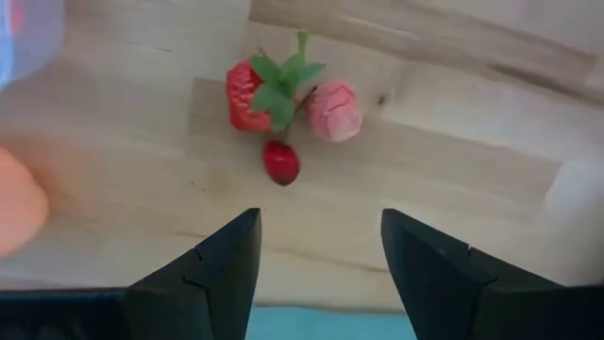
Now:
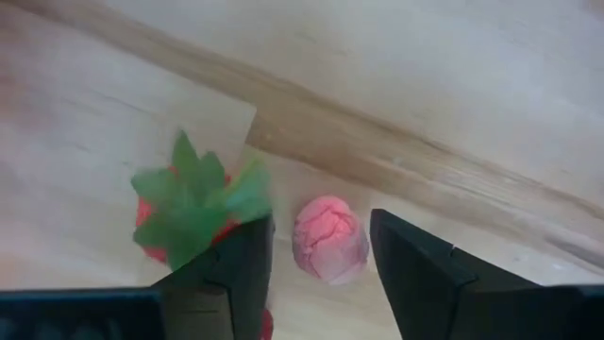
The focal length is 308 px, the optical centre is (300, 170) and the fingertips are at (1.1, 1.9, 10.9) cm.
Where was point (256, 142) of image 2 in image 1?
[257, 17]
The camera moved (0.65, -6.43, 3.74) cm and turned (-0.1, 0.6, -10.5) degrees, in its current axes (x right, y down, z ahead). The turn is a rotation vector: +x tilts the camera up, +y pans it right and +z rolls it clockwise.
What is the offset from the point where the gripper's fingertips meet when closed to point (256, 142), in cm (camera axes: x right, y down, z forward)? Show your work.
Match in image 1: (257, 17)
Lens distortion: small
Corrected for the turn = (257, 17) rotated by (0.1, -0.6, 10.5) degrees = (282, 11)
Shift in y = 11 - 142 = -131 px
Pixels from centre = 11 - 170 = -159 px
Depth = (focal length × move down - pixels from centre × move ahead) / shift = (308 × (-6.43) - (-159) × 3.74) / (-131) = (-1980.44 - (-594.66)) / (-131) = -1385.78 / (-131) = 10.6 cm
Right of the camera = (x - centre x) × depth / focal length = (256 - 300) × 10.6 / 308 = -1.5 cm
Down from the camera = (y - centre y) × depth / focal length = (142 - 170) × 10.6 / 308 = -1.0 cm
Offset = (right, down, depth) - fingertips = (-1.5, -1.0, 10.6) - (1.1, 1.9, 10.9) = (-2.6, -2.9, -0.3) cm
Between the fingers? no
